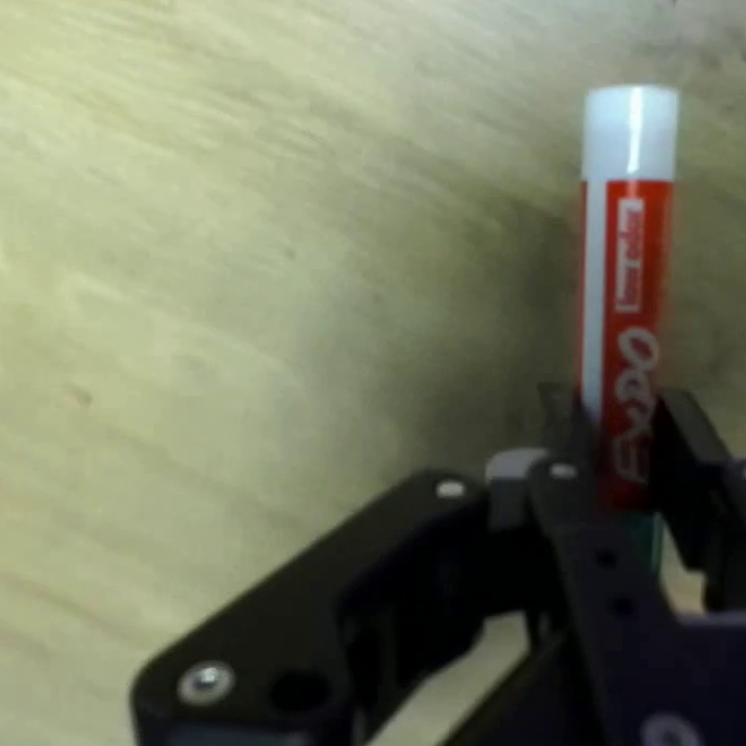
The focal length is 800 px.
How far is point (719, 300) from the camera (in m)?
0.292
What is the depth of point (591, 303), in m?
0.157
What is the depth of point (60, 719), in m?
0.408
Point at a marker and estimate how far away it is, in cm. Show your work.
Pixel: (629, 111)
Opposite edges: (580, 293), (665, 298)
Size in pixels = sqrt((665 - 580)^2 + (298 - 293)^2) = 85 px
Actual size: about 1.7 cm
Distance = focal length * actual size / size in pixels = 800 * 1.7 / 85 = 16.0 cm
